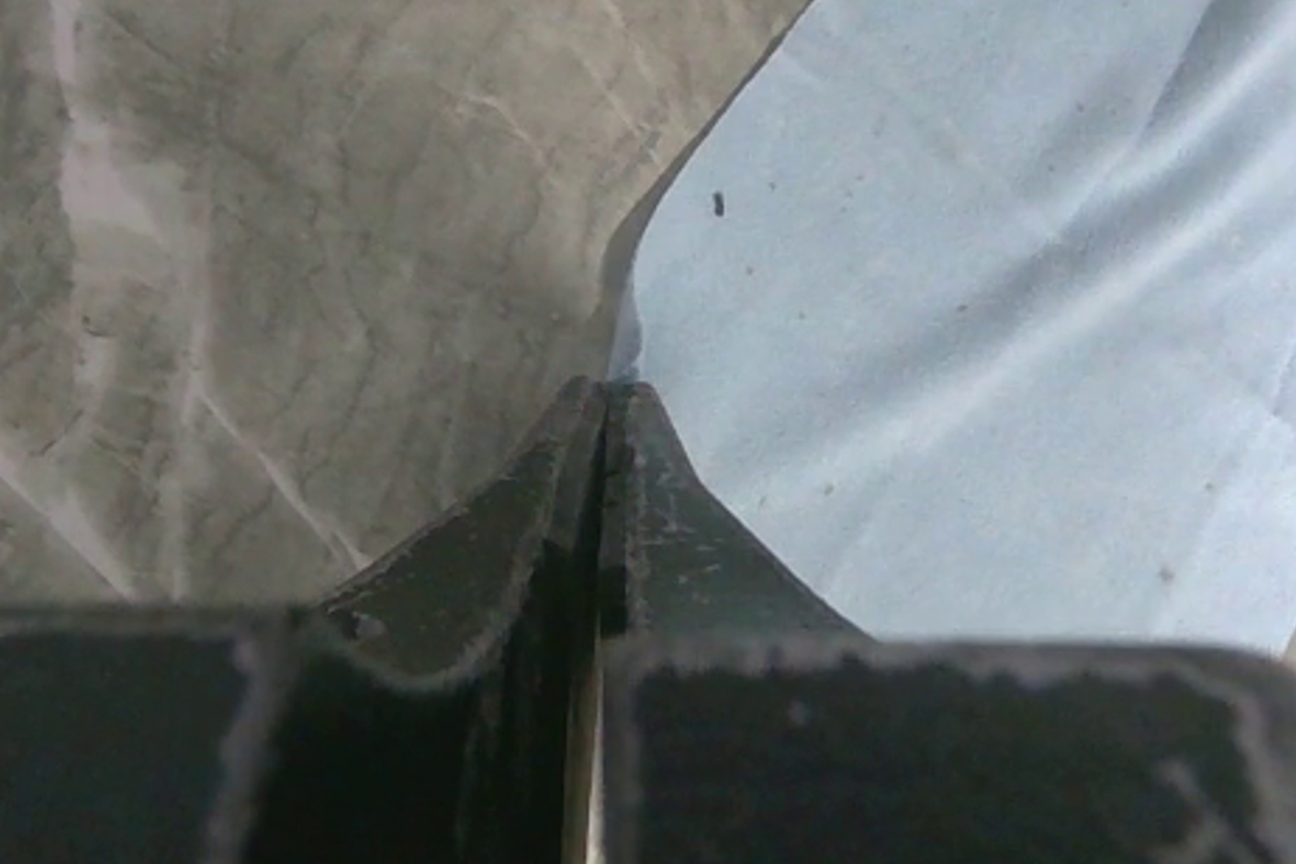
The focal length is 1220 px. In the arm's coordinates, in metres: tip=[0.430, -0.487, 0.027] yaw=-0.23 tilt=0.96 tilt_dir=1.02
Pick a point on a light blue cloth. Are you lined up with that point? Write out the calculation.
Light blue cloth: at (1053, 265)
Spot straight below the gripper: (594, 395)
Offset right in the image: about 0.072 m
Offset up in the image: about 0.017 m
Image right, in the arm's axes = (cos(yaw), sin(yaw)) = (cos(-0.23), sin(-0.23)) = (0.974, -0.228)
Image up, in the arm's axes = (-sin(yaw), cos(yaw)) = (0.228, 0.974)
Move = offset right * image right + offset up * image up = 0.072 * (0.974, -0.228) + 0.017 * (0.228, 0.974) = (0.074, 0.000) m
New position = tip + move = (0.430, -0.487) + (0.074, 0.000) = (0.504, -0.487) m
Length of the move = sqrt(0.074^2 + 0.000^2) = 0.074 m
Lined up (within 0.02 m)? 0.074 >= 0.02, so no
